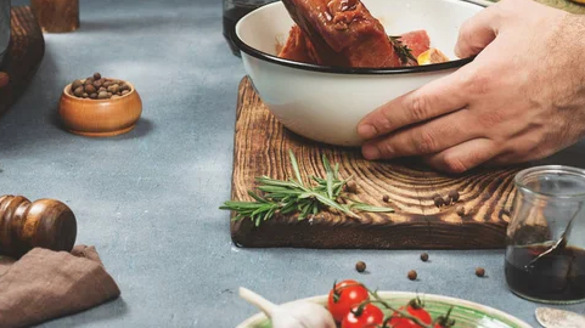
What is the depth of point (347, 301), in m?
0.981
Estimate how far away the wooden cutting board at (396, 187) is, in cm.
114.2
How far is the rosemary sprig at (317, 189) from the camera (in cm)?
113.3
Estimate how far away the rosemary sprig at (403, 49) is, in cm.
127.9
